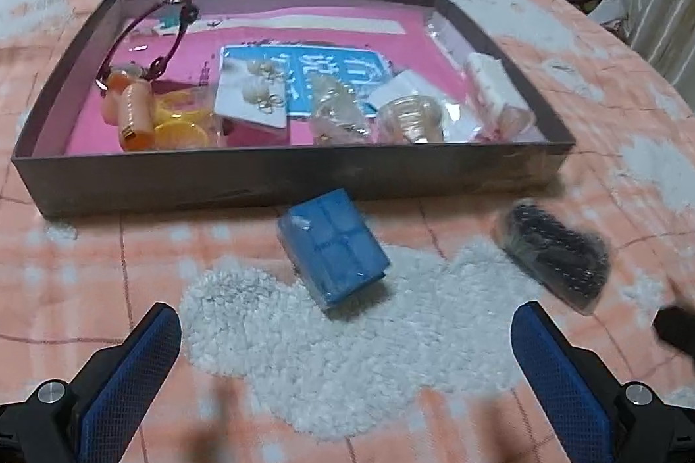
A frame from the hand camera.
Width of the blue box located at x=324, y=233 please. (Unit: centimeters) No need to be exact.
3
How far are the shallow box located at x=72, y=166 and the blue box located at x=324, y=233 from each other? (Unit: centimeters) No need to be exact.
11
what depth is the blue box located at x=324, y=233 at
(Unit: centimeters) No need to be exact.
16
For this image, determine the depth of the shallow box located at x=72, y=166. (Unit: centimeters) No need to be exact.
15
